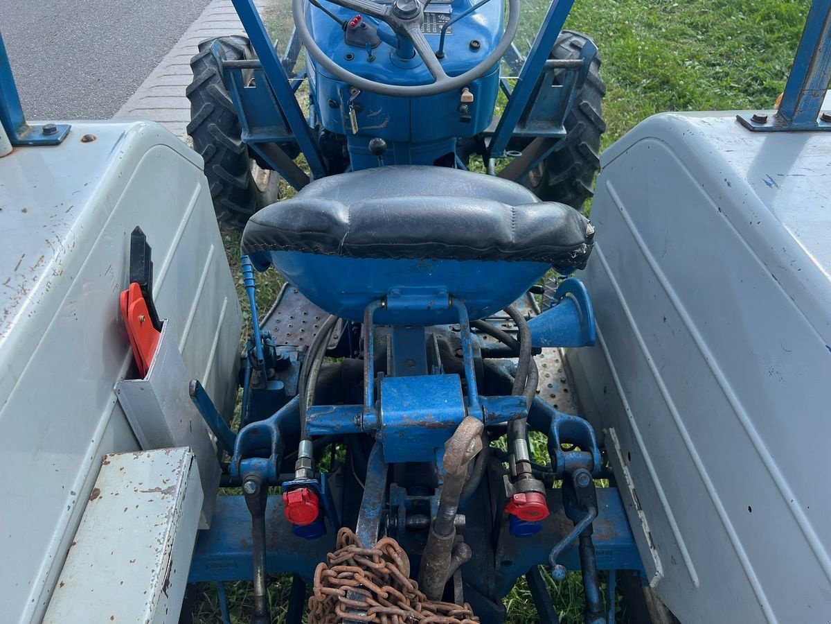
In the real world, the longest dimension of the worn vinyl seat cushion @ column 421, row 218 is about 0.46 metres.
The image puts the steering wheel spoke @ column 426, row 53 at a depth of 1.77 metres.
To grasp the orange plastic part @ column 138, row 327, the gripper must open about 0.04 metres.
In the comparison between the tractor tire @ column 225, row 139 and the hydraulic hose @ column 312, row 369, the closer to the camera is the hydraulic hose.
